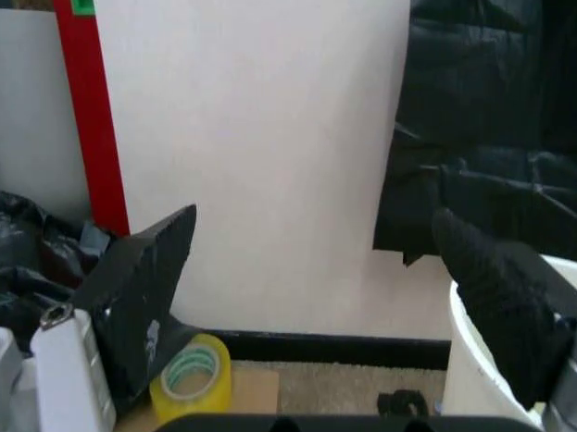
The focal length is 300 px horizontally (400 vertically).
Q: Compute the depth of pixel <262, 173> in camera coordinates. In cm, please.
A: About 50.5 centimeters from the camera.
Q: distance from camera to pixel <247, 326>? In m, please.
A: It's 0.597 meters away.
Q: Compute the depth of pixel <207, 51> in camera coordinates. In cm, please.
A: Estimated at 45.6 centimeters.
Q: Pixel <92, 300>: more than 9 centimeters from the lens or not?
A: nope
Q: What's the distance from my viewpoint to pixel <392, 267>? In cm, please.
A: 54.2 centimeters, roughly.
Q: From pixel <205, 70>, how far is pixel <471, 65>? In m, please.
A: That's roughly 0.374 meters.
